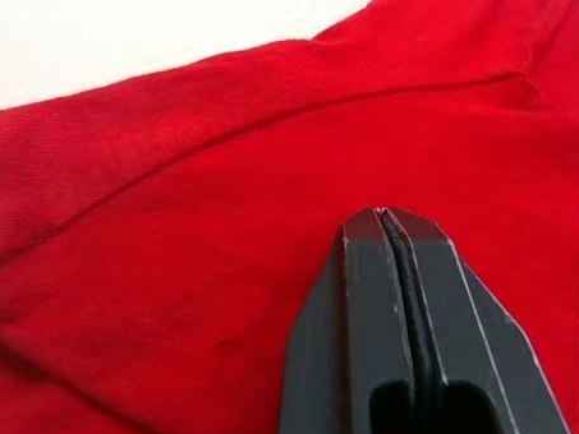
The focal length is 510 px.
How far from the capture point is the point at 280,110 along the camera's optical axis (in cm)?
12.0

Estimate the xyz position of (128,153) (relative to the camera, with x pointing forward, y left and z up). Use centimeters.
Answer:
(10.5, 3.3, 1.3)

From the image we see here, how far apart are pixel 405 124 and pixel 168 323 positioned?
74mm

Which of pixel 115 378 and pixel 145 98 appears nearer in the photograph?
pixel 115 378

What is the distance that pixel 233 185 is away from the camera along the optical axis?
0.354 feet

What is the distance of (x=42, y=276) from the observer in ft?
0.298

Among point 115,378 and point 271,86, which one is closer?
point 115,378

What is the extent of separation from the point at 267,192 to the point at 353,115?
0.033 metres

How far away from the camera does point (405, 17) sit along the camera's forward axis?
148 mm

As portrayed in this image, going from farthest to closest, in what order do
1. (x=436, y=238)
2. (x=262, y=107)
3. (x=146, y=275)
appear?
(x=262, y=107) > (x=146, y=275) > (x=436, y=238)

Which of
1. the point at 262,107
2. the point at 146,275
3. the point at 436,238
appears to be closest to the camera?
the point at 436,238

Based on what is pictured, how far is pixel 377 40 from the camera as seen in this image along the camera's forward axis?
0.464 ft

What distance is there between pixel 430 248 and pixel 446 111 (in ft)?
0.227

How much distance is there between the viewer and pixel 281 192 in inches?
4.28

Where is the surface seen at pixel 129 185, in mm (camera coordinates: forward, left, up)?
(103, 32, 6)

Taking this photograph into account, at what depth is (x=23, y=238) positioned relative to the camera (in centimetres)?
9.3

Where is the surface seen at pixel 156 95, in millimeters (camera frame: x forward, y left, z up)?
(115, 30, 28)

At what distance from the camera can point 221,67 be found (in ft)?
0.399

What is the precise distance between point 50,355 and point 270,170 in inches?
2.14

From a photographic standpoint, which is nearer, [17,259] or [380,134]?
[17,259]

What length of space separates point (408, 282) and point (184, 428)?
41mm

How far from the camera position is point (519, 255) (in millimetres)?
99

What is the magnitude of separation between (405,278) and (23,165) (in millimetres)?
74
